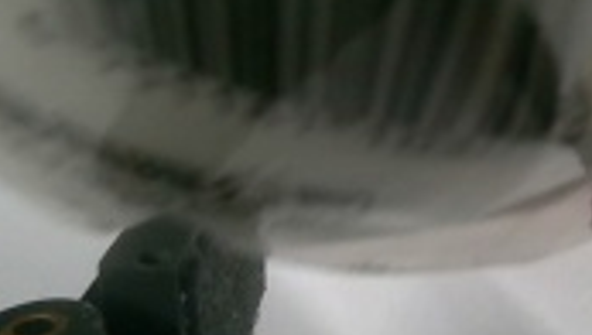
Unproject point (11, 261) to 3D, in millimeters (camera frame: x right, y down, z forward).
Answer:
(-59, 20, 165)

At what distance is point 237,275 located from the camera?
0.279 feet

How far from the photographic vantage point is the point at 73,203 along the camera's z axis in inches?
6.74

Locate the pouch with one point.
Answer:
[354,87]

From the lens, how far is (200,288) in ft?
0.243

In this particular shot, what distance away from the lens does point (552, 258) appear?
13.3 centimetres

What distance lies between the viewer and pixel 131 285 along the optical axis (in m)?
0.071

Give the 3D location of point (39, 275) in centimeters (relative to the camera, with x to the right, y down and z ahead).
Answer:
(-5.2, 2.2, 16.1)

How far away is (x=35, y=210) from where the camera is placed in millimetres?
172

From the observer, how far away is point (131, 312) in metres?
0.072

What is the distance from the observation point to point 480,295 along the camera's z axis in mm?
137
